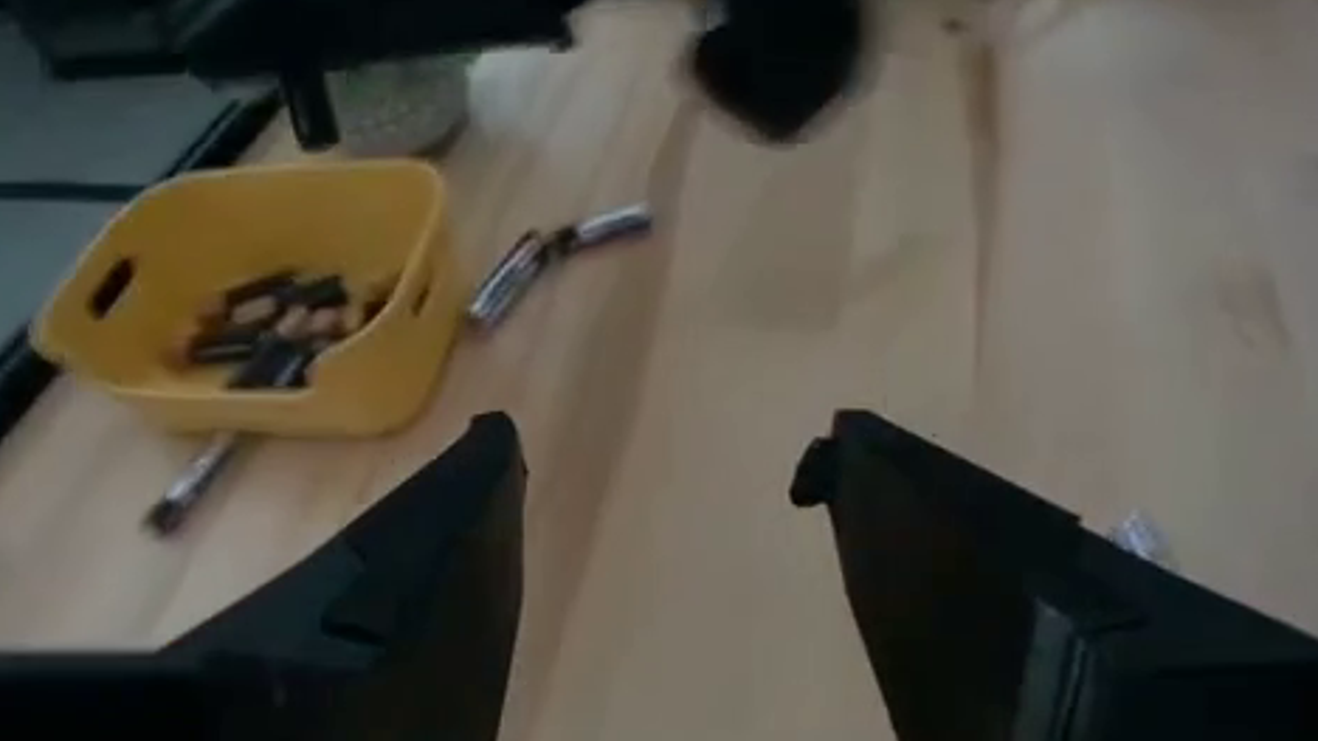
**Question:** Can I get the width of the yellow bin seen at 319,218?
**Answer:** 16.1 cm

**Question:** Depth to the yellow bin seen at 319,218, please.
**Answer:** 38.8 cm

